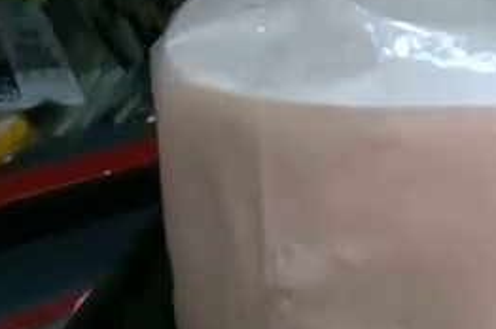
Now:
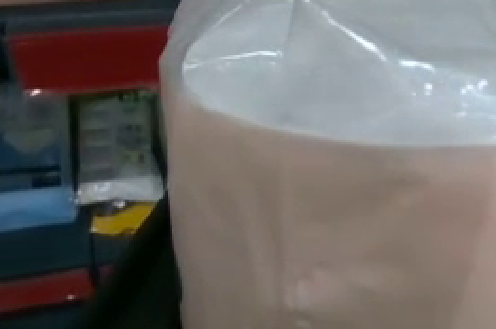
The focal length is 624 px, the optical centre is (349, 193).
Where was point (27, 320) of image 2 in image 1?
out of view
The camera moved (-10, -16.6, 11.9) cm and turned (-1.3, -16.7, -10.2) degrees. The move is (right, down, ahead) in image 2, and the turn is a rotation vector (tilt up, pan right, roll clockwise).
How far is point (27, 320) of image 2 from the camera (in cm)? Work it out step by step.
In image 1: out of view, so can't triangulate
Estimated depth ≈ 105.9 cm
